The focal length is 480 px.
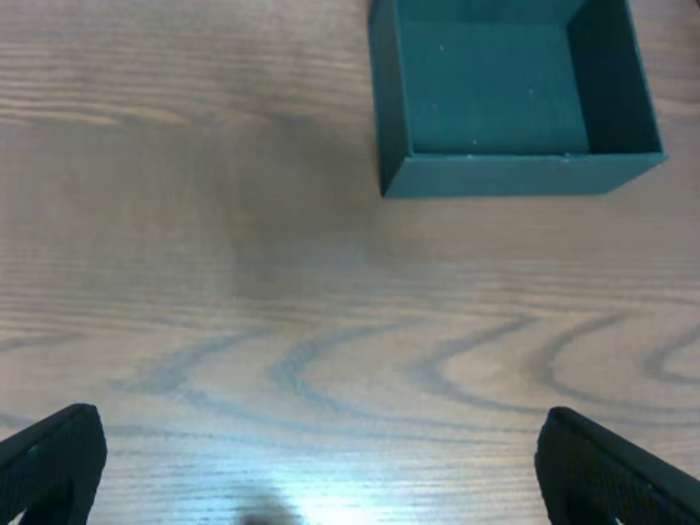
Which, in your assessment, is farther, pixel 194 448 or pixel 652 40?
pixel 652 40

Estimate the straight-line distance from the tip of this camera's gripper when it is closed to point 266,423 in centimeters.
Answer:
27.9

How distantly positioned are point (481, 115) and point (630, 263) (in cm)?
18.2

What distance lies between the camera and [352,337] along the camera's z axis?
378 mm

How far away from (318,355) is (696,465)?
0.31m

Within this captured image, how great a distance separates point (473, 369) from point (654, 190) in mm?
240

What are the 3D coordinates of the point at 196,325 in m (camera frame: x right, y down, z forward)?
(-0.121, 0.050, 0.363)

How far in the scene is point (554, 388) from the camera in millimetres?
391

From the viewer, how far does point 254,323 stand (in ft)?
1.21

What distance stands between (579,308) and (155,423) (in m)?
0.35

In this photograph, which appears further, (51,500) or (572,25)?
(572,25)

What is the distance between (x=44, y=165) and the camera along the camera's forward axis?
37.5 cm

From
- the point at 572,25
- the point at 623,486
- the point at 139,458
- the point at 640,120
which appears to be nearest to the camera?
the point at 623,486

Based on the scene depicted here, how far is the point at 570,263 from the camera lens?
16.46 inches

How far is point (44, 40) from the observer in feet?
1.31

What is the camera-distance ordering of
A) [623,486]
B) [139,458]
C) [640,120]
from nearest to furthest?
[623,486], [139,458], [640,120]

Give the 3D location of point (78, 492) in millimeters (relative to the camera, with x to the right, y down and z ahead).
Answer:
(-50, 42, 83)

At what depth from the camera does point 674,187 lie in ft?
1.48

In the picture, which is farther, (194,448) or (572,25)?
(572,25)

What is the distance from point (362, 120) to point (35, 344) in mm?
324

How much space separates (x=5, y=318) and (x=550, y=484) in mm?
395

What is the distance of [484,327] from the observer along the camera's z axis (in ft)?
1.29

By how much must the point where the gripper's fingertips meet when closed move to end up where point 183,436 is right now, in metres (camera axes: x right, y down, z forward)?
(-0.117, 0.096, 0.248)

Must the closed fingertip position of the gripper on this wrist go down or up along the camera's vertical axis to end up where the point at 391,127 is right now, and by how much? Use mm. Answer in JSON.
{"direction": "up", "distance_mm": 141}

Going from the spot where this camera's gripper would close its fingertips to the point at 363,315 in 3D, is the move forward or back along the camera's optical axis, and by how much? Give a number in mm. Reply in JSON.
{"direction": "forward", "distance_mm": 288}

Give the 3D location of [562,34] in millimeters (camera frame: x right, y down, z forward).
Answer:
(205, -222, 473)

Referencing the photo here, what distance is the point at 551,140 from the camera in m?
0.44
